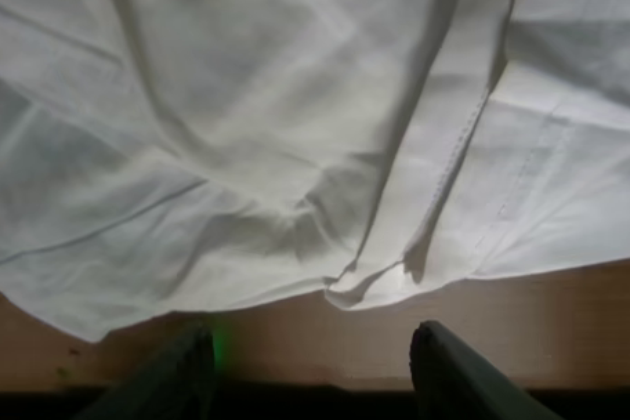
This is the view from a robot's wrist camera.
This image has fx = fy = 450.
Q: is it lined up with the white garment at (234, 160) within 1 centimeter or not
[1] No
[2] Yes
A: [1]
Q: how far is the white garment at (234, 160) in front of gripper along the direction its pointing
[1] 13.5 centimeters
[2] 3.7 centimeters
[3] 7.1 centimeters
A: [3]
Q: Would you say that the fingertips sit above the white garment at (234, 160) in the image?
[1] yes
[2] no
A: [2]
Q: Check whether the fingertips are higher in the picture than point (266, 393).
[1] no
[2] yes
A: [2]
